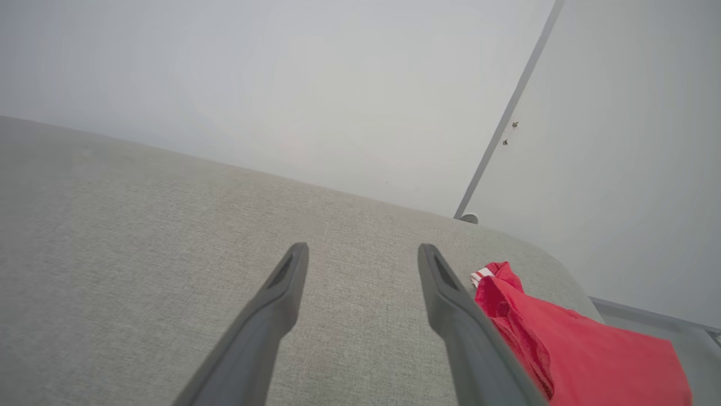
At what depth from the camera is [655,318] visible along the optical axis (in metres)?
0.782

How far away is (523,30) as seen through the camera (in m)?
0.430

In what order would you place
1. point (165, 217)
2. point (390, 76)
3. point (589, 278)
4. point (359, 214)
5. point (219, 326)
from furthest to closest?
point (589, 278) → point (390, 76) → point (359, 214) → point (165, 217) → point (219, 326)

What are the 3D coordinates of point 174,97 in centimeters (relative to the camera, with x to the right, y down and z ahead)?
(-36.1, -20.3, 53.1)

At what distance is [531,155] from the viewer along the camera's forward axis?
59.2cm

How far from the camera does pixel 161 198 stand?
0.987 feet

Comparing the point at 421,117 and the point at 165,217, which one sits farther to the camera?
the point at 421,117

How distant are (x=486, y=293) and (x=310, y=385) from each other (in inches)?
6.69

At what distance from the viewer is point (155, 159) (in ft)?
1.226

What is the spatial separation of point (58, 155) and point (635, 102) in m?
0.939

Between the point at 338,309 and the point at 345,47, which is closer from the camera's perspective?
the point at 338,309

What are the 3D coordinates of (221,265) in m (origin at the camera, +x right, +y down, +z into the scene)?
(-0.122, 0.055, 0.243)

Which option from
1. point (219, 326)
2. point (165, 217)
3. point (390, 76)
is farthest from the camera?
point (390, 76)

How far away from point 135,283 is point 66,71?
611mm

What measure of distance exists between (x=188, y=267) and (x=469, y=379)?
0.793ft

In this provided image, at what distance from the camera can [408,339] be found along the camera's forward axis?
8.94 inches

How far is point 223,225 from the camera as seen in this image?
0.934 ft

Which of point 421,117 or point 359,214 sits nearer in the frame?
point 359,214

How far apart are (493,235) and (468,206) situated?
0.257 meters

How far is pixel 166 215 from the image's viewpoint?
280mm

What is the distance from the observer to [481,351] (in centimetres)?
6.6

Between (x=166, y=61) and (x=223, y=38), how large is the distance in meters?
0.124

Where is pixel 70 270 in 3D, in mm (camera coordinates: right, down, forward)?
(-228, 53, 208)
